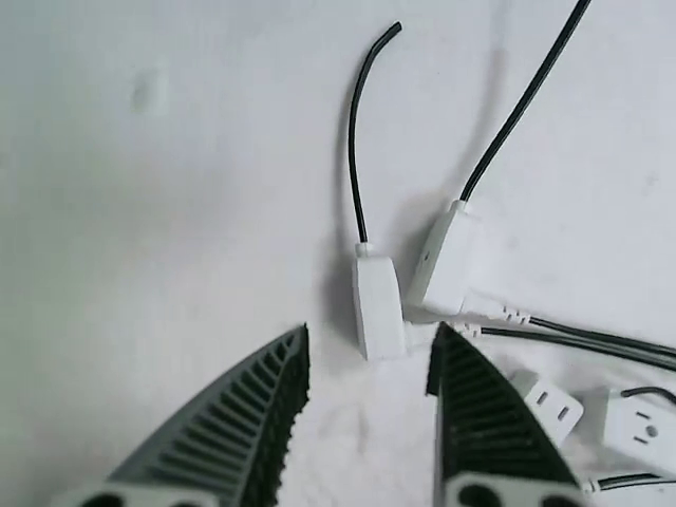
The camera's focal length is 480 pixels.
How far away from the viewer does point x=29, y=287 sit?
Approximately 0.246 m.
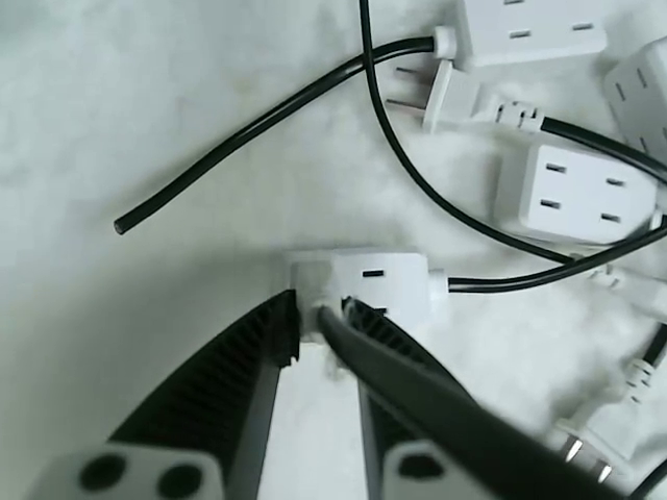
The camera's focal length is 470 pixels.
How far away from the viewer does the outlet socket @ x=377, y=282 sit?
Approximately 0.153 m.
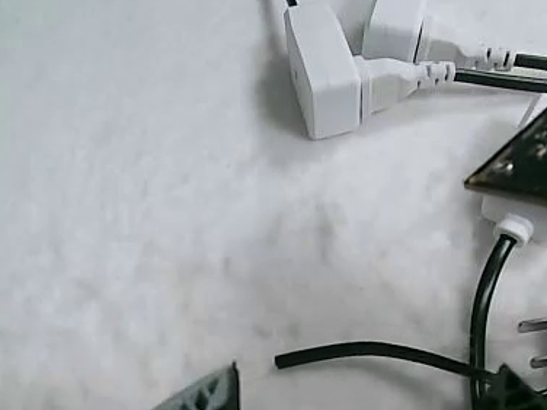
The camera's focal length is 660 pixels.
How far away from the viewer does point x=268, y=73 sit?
Approximately 0.288 m.
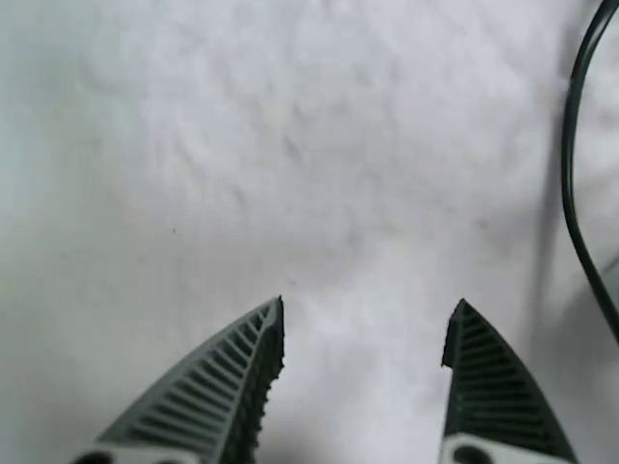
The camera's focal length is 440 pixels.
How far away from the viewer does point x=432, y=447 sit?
Approximately 0.163 m.
